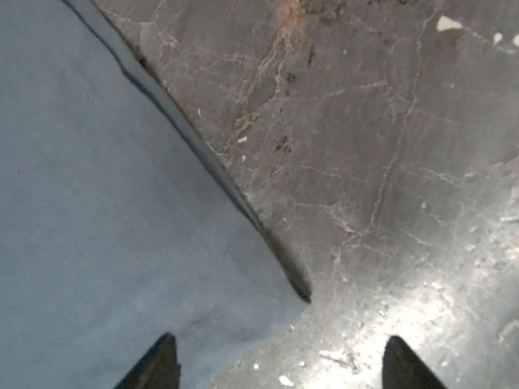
Hey, is the cloth located at [57, 231] within 20 centimetres of your fingertips right now?
yep
